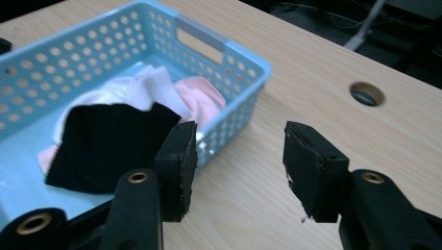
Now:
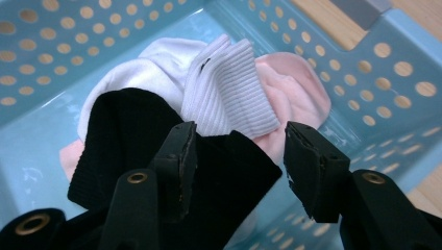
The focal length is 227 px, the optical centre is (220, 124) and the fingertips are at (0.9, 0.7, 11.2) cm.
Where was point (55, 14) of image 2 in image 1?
[43, 63]
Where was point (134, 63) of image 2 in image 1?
[95, 92]
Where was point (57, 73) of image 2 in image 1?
[38, 104]
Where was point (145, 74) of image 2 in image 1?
[103, 98]
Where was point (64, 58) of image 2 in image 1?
[44, 94]
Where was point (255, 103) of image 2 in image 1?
[174, 101]
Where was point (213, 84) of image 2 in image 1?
[144, 91]
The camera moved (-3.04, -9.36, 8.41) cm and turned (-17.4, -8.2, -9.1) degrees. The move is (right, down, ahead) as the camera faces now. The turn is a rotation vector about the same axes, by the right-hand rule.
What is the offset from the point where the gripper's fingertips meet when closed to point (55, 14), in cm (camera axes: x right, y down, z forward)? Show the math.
Match in image 1: (43, 63)
Lens distortion: small
Corrected for the turn = (43, 63) rotated by (17.4, 8.2, 9.1) degrees = (86, -37)
Disparity in y = -37 - 14 = -51 px
Pixels from centre = -37 - 124 = -161 px
Depth = (focal length * move down - pixels from centre * move ahead) / disparity = (227 * (-9.36) - (-161) * 8.41) / (-51) = (-2124.72 - (-1354.01)) / (-51) = -770.71 / (-51) = 15.1 cm
Right of the camera = (x - centre x) * depth / focal length = (55 - 220) * 15.1 / 227 = -11.0 cm
Down from the camera = (y - centre y) * depth / focal length = (14 - 124) * 15.1 / 227 = -7.3 cm
From the fingertips = (right, down, depth) - fingertips = (-11.0, -7.3, 15.1) - (0.9, 0.7, 11.2) = (-11.9, -8.0, 3.9) cm
Is that point where the fingertips would close? no
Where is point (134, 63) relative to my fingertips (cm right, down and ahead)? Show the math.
Match in image 1: (95, 92)
Lens distortion: small
Corrected for the turn = (95, 92) rotated by (17.4, 8.2, 9.1) degrees = (136, 3)
Disparity in y = 3 - 63 = -60 px
Pixels from centre = 3 - 124 = -121 px
Depth = (focal length * move down - pixels from centre * move ahead) / disparity = (227 * (-9.36) - (-121) * 8.41) / (-60) = (-2124.72 - (-1017.61)) / (-60) = -1107.11 / (-60) = 18.5 cm
Right of the camera = (x - centre x) * depth / focal length = (134 - 220) * 18.5 / 227 = -7.0 cm
Down from the camera = (y - centre y) * depth / focal length = (63 - 124) * 18.5 / 227 = -5.0 cm
From the fingertips = (right, down, depth) - fingertips = (-7.0, -5.0, 18.5) - (0.9, 0.7, 11.2) = (-7.9, -5.7, 7.3) cm
Is that point where the fingertips would close? no
